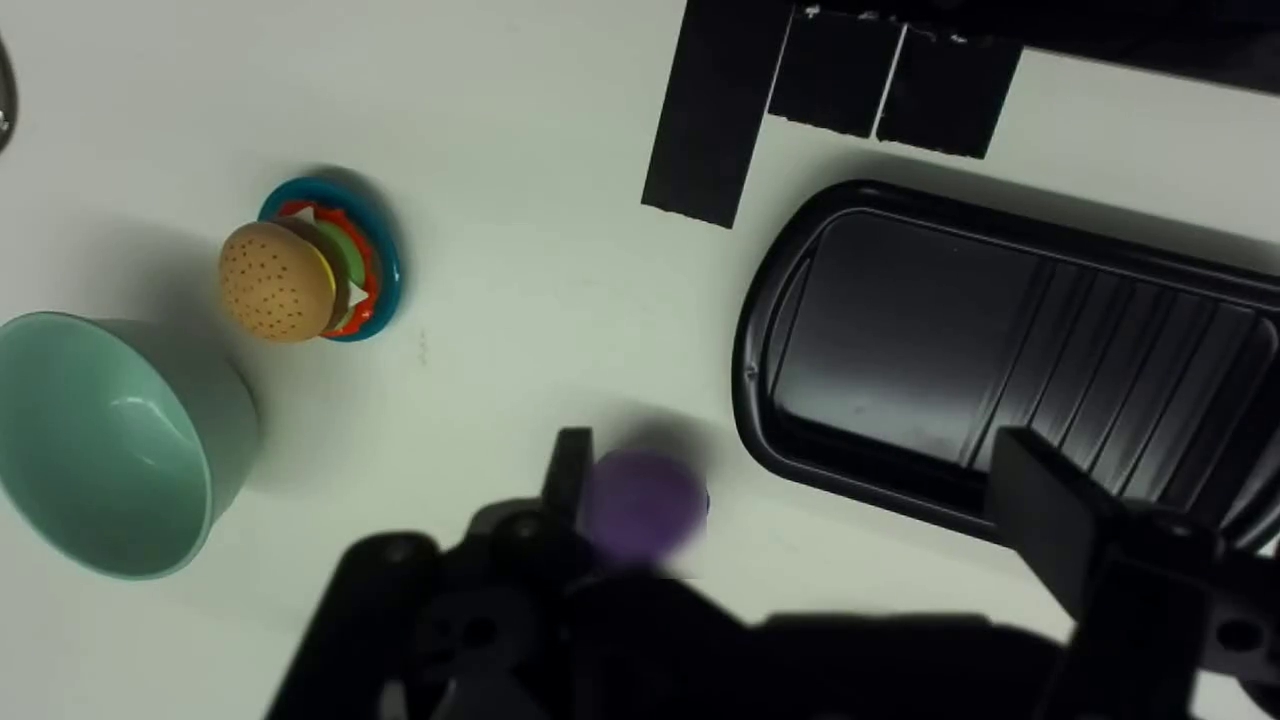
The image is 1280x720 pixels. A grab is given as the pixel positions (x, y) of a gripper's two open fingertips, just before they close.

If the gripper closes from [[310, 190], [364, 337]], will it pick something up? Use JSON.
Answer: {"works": false, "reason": "slips"}

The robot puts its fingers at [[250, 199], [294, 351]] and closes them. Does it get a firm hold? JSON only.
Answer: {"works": true}

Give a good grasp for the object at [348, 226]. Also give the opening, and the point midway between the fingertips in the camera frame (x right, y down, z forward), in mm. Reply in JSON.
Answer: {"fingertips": [[255, 207], [310, 349]], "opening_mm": 82, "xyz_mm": [-201, -46, 409]}

